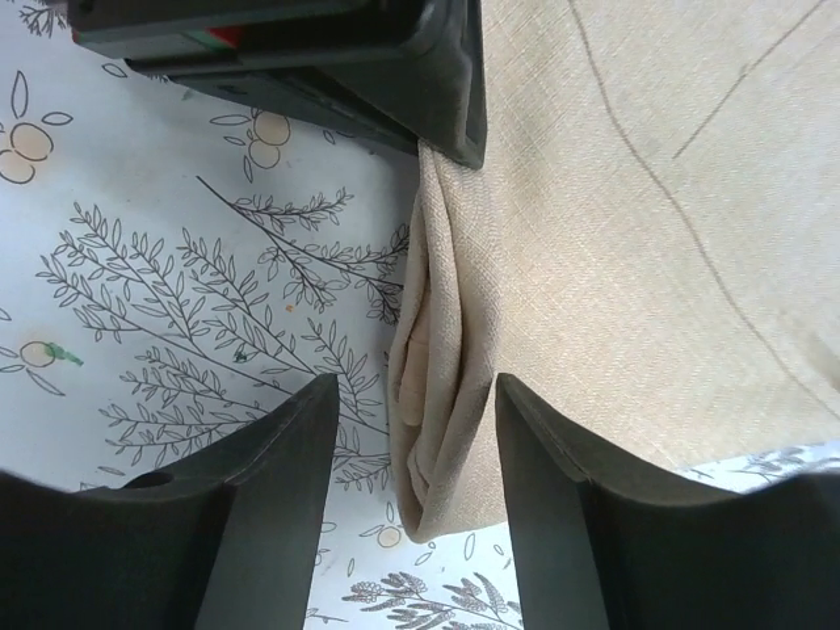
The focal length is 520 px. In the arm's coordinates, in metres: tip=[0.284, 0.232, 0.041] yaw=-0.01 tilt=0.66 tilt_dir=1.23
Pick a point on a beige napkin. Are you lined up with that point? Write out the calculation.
Beige napkin: at (637, 256)
Spot straight below the gripper: (410, 378)
Error right in the image ≈ 0.084 m
Error up in the image ≈ 0.033 m
Image right, in the arm's axes = (cos(yaw), sin(yaw)) = (cos(-0.01), sin(-0.01)) = (1.000, -0.010)
Image up, in the arm's axes = (-sin(yaw), cos(yaw)) = (0.010, 1.000)
Move = error right × image right + error up × image up = 0.084 × (1.000, -0.010) + 0.033 × (0.010, 1.000) = (0.084, 0.032) m
Target = tip + move = (0.284, 0.232) + (0.084, 0.032) = (0.368, 0.264) m
Distance to move = √(0.084² + 0.032²) = 0.090 m
Lined up (within 0.02 m)? 0.090 ≥ 0.02, so no
